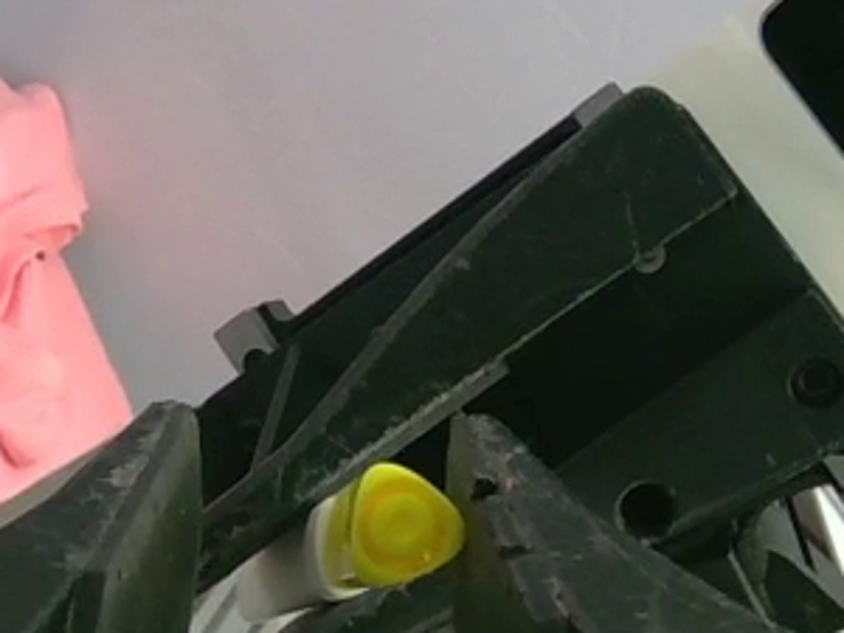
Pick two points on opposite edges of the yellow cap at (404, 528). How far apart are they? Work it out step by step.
Actual span ≈ 1.2 cm
Endpoints: (401, 467), (407, 582)
Apparent span = sqrt((407 - 401)^2 + (582 - 467)^2) = 115 px
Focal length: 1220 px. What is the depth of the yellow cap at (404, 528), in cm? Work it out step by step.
Distance = focal length * actual span / apparent span = 1220 * 1.2 / 115 = 12.7 cm
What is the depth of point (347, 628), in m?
0.16
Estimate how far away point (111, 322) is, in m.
0.82
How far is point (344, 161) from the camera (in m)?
0.75
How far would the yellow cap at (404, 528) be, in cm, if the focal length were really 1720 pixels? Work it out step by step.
Distance = focal length * actual span / apparent span = 1720 * 1.2 / 115 = 17.9 cm
